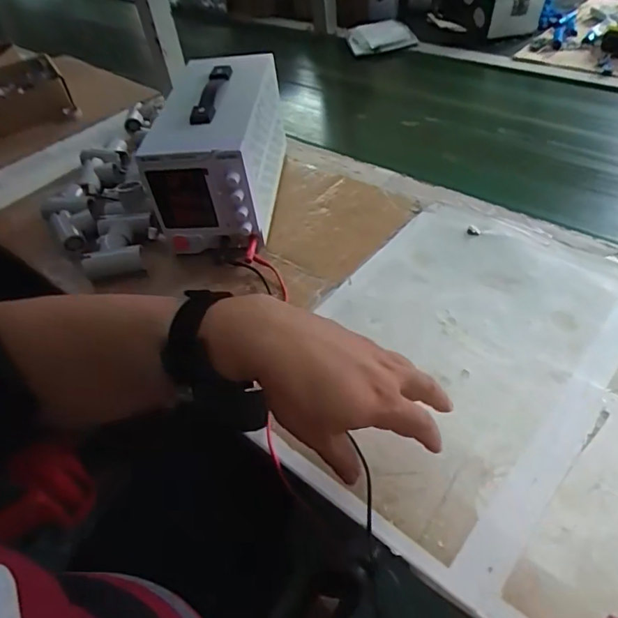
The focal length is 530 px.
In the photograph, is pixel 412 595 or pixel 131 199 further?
pixel 412 595

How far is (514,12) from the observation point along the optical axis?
108.9 centimetres

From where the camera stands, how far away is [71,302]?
1.310 feet

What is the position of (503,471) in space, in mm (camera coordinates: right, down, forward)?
(164, 137, 448)

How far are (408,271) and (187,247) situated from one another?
0.290 meters

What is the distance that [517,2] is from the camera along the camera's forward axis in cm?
107.4

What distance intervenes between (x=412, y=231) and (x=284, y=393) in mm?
394

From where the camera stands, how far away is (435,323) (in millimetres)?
571

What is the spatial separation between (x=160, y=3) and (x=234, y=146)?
0.451 metres

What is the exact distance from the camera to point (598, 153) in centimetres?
78.1

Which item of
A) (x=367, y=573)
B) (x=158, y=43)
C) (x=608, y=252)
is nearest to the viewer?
(x=608, y=252)

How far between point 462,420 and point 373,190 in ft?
1.284

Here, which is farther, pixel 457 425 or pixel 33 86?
pixel 33 86

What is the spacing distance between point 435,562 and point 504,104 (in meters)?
0.793

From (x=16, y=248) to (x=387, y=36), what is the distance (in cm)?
88.7

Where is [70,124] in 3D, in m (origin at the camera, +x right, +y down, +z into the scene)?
(-0.478, -0.371, 1.068)

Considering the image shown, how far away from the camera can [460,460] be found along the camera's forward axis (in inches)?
17.99

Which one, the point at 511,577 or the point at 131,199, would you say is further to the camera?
the point at 131,199

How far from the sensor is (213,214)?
63.9cm

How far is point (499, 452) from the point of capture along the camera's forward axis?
460 millimetres

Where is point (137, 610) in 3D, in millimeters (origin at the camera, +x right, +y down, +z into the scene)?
(-119, 209, 368)

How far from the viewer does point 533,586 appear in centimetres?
38.3

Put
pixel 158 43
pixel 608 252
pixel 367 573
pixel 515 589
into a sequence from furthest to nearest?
pixel 367 573 > pixel 158 43 > pixel 608 252 > pixel 515 589
